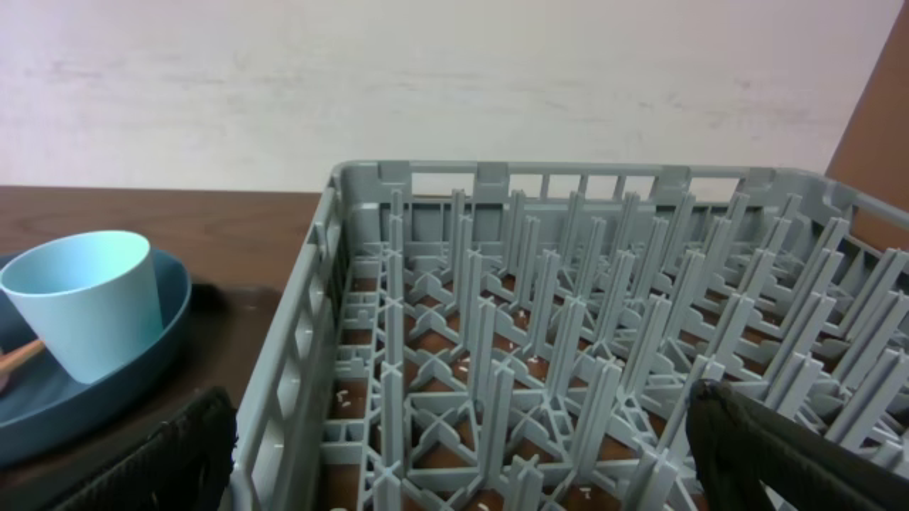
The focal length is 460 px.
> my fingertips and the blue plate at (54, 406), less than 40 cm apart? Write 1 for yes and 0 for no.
1
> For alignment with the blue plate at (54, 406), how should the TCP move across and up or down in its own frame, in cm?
20.5 to the left, 9.9 down
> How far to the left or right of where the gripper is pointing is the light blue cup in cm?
21.2 to the left
